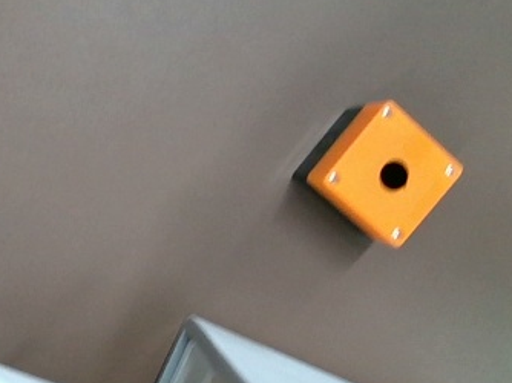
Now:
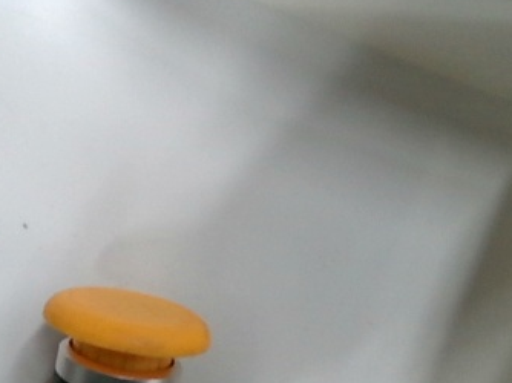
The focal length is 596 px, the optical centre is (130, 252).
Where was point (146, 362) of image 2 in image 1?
out of view
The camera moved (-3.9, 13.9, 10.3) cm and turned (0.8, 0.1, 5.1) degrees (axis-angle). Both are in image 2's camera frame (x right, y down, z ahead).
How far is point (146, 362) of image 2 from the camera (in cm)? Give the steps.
In image 1: out of view, so can't triangulate
Depth ≈ 14.1 cm
